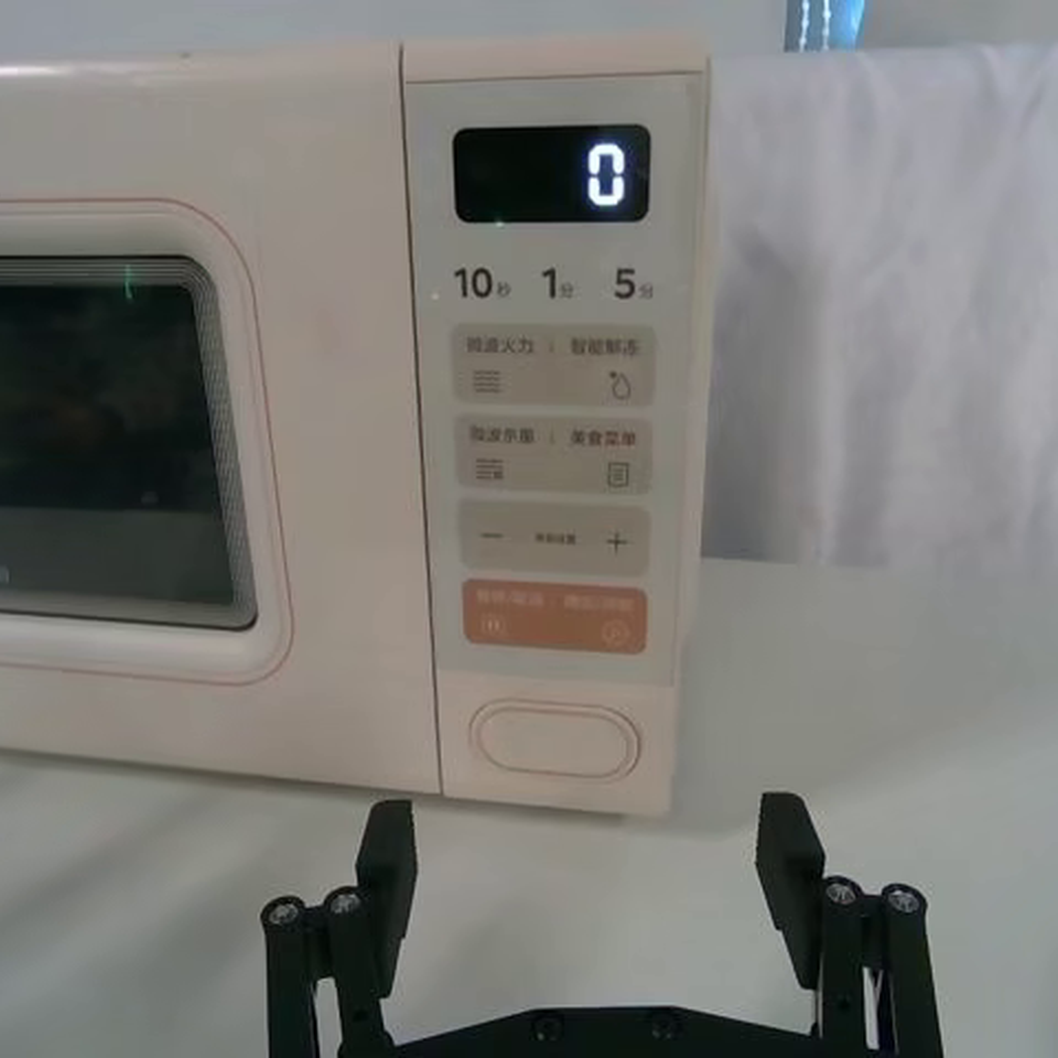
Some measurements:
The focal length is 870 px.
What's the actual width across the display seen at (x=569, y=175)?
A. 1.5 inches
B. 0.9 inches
B.
